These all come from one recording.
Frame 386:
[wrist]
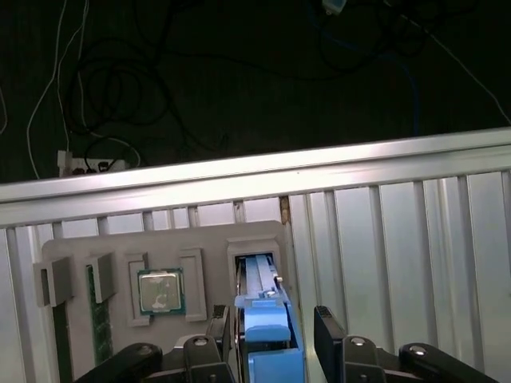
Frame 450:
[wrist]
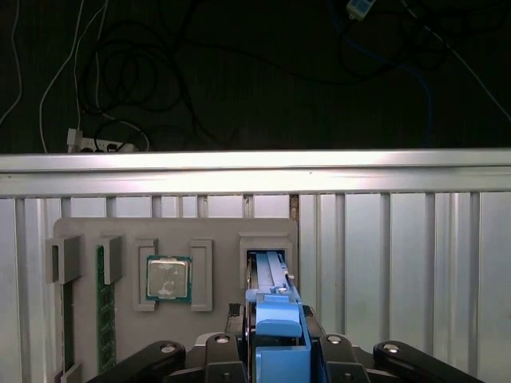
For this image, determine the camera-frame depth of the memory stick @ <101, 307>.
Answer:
24.8 cm
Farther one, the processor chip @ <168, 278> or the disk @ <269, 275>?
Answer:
The processor chip
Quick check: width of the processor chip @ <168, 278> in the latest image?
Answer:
3.7 cm
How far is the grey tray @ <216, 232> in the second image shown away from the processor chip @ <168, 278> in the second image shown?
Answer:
5.4 cm
